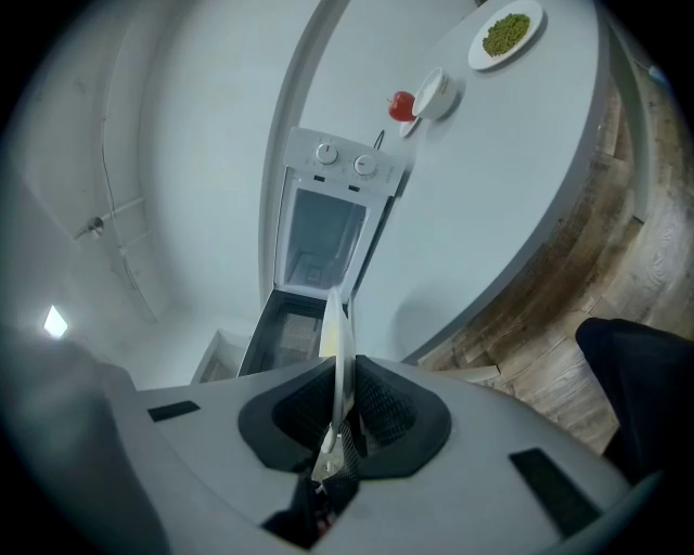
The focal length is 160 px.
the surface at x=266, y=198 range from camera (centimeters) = 126
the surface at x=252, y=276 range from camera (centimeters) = 166
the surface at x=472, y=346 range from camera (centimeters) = 73
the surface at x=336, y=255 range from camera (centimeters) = 45
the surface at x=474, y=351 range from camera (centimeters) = 70
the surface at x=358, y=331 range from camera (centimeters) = 41
